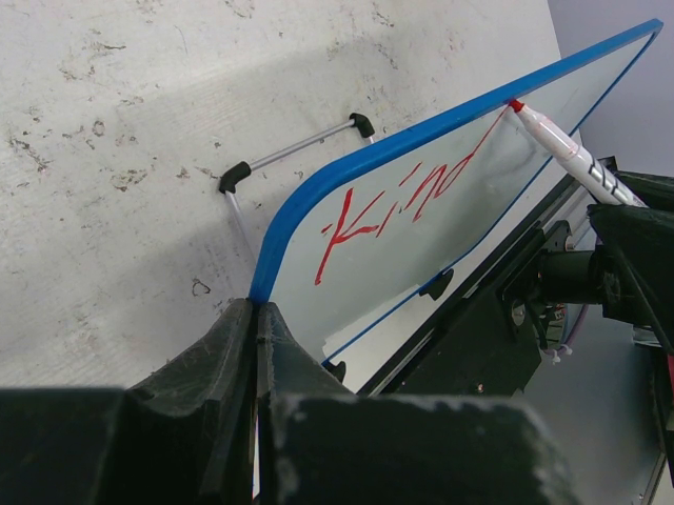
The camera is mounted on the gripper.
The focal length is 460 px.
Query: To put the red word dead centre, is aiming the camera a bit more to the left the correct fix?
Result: no
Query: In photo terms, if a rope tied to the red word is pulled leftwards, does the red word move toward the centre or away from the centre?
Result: toward the centre
